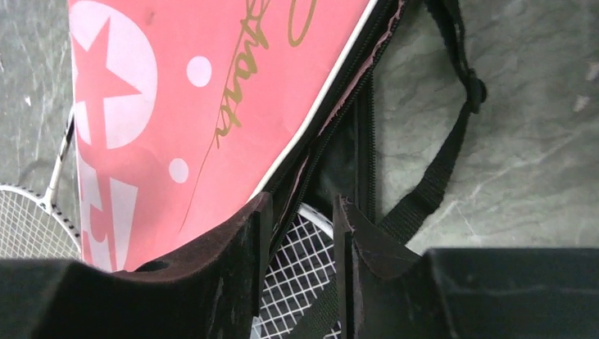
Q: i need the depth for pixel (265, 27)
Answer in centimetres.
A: 17.5
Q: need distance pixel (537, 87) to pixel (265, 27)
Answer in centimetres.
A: 13.4
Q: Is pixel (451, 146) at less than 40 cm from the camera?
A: yes
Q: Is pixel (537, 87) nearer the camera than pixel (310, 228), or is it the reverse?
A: pixel (537, 87)
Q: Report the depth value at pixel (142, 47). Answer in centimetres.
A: 21.6
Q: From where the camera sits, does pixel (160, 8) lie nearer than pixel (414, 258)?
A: no
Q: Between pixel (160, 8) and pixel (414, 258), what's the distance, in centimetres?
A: 20.1
